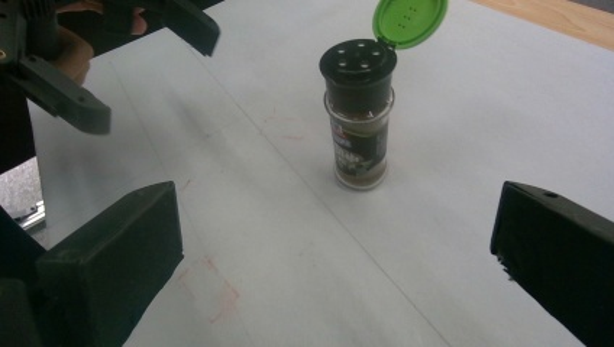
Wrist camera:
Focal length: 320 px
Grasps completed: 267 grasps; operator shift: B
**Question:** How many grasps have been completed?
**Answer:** 267 grasps have been completed.

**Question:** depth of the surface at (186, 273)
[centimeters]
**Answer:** 22.2

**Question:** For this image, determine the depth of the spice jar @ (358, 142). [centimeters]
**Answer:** 19.6

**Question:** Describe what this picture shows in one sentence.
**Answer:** A small spice jar with a black top and an open green flip lid stands on a pale surface, with black gripper jaws at the edges and a hand near another dark gripper at the top left.

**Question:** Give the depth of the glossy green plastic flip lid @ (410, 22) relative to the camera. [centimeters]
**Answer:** 17.0

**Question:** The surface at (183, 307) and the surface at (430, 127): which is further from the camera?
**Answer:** surface at (430, 127)

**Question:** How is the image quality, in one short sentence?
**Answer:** The image is a bit soft and grainy, with muted lighting.

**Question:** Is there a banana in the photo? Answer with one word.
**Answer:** No

